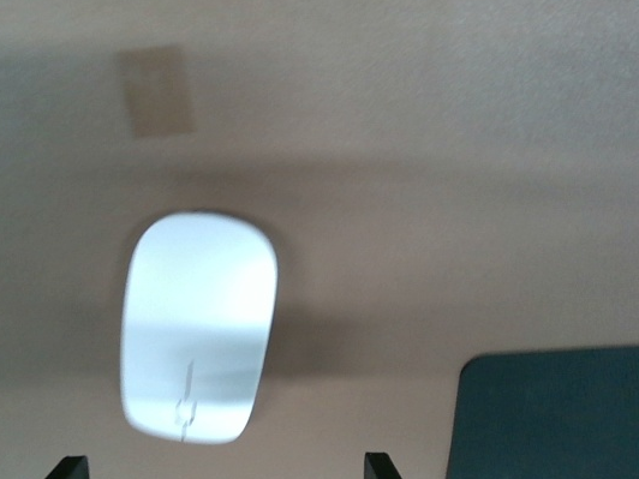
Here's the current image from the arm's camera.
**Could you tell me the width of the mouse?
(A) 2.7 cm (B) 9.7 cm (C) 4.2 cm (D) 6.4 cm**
D

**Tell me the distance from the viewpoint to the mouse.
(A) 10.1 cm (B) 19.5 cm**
B

